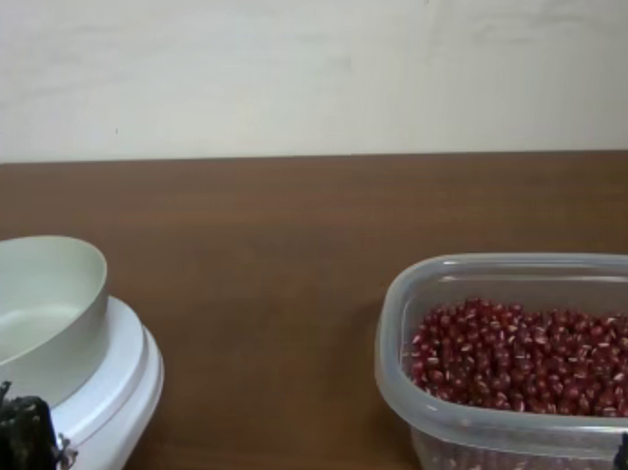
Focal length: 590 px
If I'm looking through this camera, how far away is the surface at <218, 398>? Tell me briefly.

Its depth is about 345 millimetres.

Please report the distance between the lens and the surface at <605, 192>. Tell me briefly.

Depth: 505 millimetres.

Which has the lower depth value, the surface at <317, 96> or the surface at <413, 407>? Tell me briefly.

The surface at <413, 407> is nearer the lens.

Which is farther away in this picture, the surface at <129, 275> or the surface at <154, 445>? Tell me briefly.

The farther one is the surface at <129, 275>.

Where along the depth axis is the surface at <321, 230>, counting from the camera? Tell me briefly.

499 millimetres, roughly.

